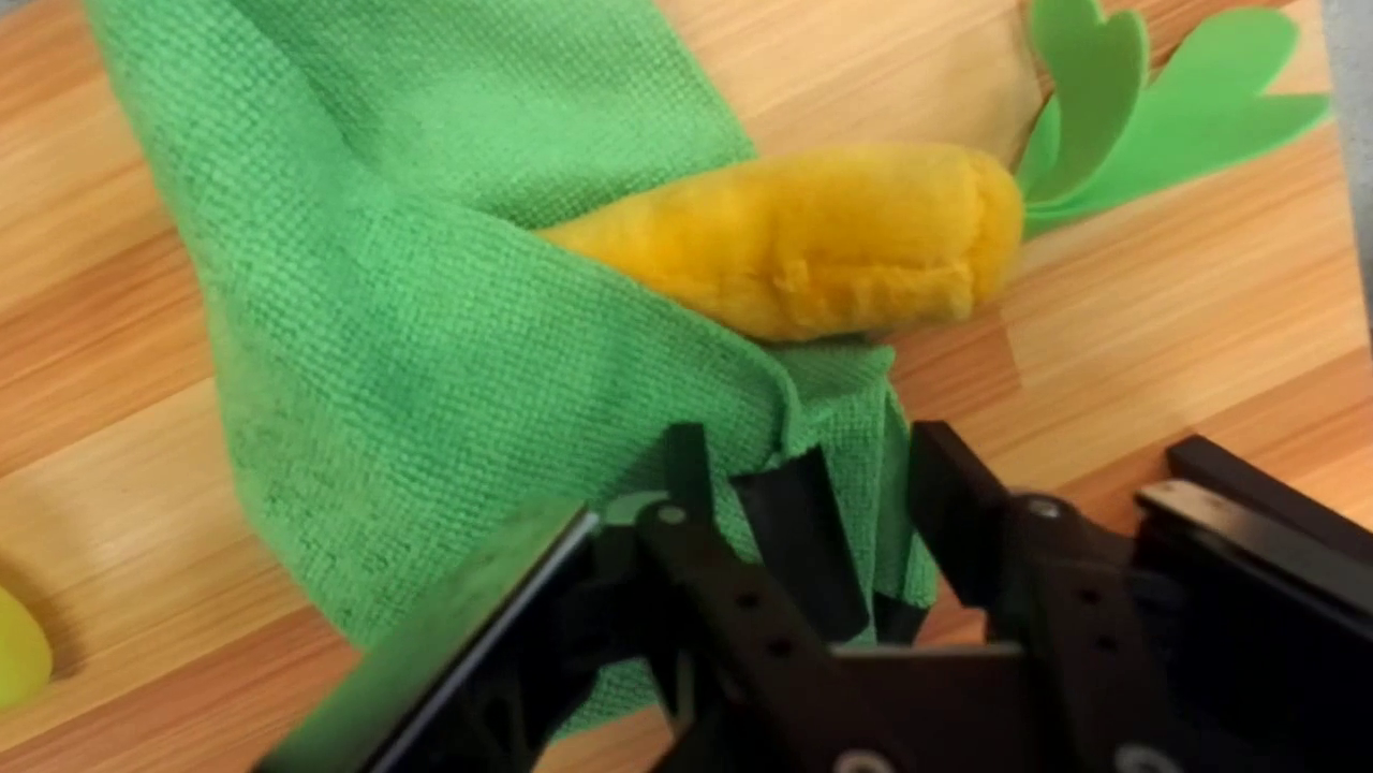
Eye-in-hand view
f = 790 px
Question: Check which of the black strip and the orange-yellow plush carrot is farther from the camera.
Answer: black strip

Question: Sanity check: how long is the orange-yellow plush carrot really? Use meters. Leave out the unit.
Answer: 0.080

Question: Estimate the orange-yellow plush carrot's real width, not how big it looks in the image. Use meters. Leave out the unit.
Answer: 0.037

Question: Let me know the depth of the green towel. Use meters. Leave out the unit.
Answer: 0.159

